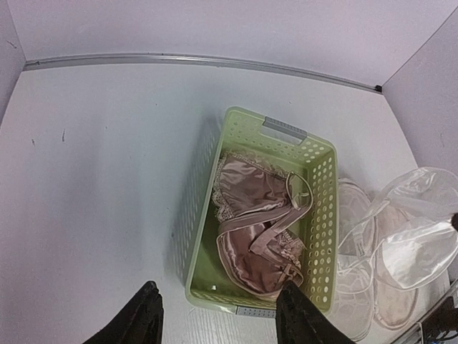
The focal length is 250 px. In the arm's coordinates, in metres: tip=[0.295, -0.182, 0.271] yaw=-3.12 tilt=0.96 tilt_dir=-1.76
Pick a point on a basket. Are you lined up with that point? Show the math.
Basket: at (290, 148)
Going straight down, the gripper lands at: (168, 288)
Error right in the picture ≈ 0.191 m
Error up in the picture ≈ 0.237 m
Picture right, in the arm's axes = (cos(yaw), sin(yaw)) = (cos(-3.12), sin(-3.12)) = (-1.000, -0.022)
Picture up, in the arm's axes = (-sin(yaw), cos(yaw)) = (0.022, -1.000)
Move = error right × picture right + error up × picture up = 0.191 × (-1.000, -0.022) + 0.237 × (0.022, -1.000) = (-0.186, -0.241) m
Target = tip + move = (0.295, -0.182) + (-0.186, -0.241) = (0.109, -0.423) m
Length of the move = √((-0.186)² + (-0.241)²) = 0.304 m
Lined up (within 0.02 m)? 0.304 ≥ 0.02, so no
